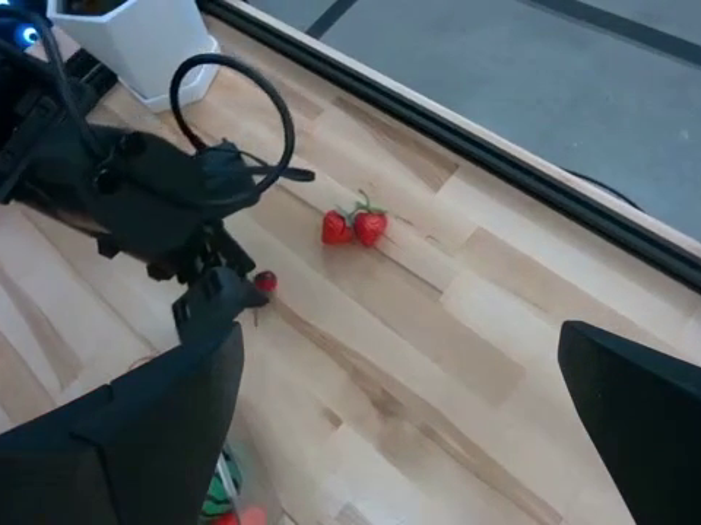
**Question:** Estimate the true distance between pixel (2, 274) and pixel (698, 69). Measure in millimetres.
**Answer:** About 1871 millimeters, straight-line.

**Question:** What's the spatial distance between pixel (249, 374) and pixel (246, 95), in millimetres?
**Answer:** Best guess: 339 millimeters.

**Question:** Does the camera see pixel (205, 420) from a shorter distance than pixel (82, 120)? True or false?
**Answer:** true

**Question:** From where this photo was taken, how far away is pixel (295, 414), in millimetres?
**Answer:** About 425 millimeters from the camera.

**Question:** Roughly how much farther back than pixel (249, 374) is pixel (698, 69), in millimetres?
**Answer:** By about 1010 millimeters.

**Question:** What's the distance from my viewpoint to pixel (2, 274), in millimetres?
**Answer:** The camera is 561 millimeters from pixel (2, 274).

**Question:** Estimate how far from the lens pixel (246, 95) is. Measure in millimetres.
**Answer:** That's 586 millimeters.

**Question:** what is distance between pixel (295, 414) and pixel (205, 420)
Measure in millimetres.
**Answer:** Straight line: 356 millimeters.

